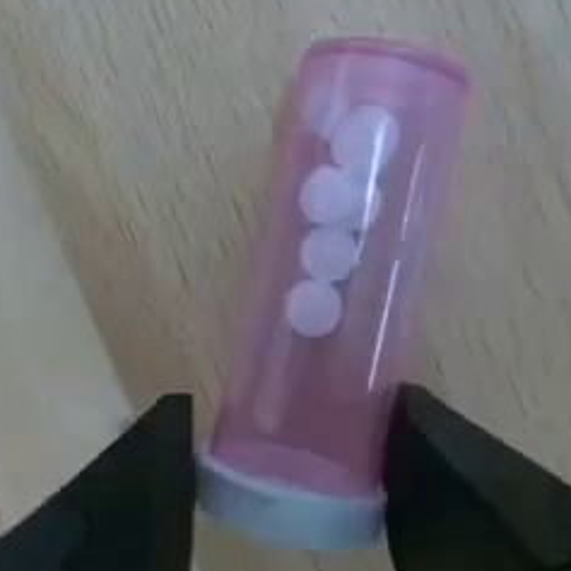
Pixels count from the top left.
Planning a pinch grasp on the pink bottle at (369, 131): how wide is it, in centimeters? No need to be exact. about 2 cm
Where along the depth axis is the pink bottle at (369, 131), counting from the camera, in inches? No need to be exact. about 4 in
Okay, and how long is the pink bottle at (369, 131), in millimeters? about 65 mm
